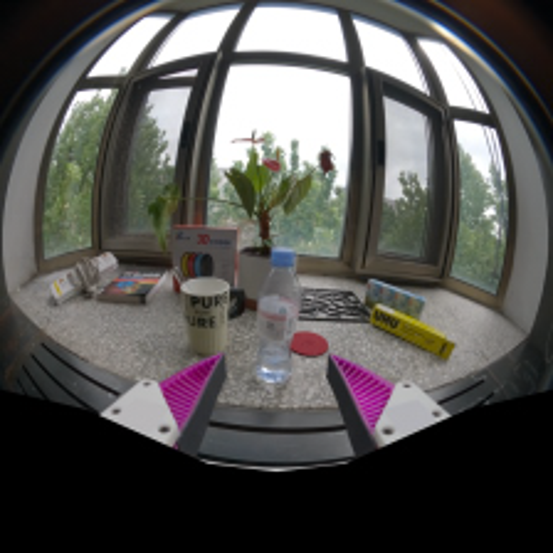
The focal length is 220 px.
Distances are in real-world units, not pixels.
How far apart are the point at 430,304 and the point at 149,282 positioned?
1.068 meters

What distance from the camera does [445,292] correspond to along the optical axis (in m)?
0.899

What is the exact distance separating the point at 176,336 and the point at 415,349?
56.2 centimetres

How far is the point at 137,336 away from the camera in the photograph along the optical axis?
0.385 meters

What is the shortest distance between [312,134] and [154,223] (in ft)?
2.472

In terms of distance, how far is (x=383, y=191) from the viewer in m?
0.794

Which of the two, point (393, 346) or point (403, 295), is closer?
point (393, 346)

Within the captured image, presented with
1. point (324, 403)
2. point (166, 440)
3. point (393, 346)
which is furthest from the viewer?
point (393, 346)

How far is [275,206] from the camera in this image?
0.642 m

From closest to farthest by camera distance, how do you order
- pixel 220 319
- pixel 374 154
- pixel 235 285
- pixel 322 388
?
pixel 322 388 < pixel 220 319 < pixel 235 285 < pixel 374 154

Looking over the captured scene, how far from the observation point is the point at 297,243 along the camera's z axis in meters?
0.973

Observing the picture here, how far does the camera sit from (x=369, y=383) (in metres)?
0.105

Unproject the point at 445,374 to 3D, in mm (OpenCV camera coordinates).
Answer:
(372, 217, 320)

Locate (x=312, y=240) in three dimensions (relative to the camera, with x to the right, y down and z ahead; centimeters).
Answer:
(16.2, -16.0, 97.1)

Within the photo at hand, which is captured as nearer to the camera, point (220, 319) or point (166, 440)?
point (166, 440)

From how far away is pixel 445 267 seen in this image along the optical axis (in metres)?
0.920

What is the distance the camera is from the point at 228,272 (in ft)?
2.056

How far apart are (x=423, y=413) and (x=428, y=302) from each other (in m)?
0.895

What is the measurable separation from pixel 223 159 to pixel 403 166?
863 millimetres

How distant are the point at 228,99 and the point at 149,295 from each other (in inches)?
35.89

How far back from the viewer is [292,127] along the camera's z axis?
793 mm

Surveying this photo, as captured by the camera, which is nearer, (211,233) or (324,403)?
(324,403)

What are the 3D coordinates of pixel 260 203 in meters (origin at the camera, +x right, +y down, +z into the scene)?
(-0.047, -0.208, 0.601)
